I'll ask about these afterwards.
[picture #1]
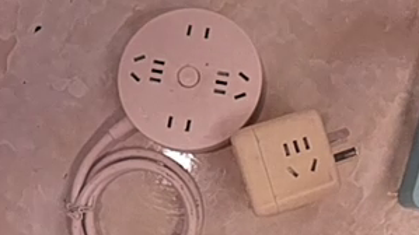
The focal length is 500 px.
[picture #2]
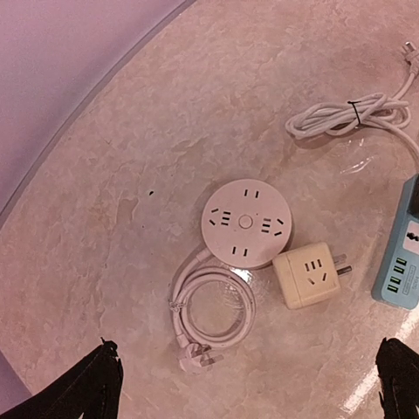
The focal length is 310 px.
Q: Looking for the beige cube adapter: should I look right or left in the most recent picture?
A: Right.
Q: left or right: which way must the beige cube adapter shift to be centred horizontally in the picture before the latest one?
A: Left.
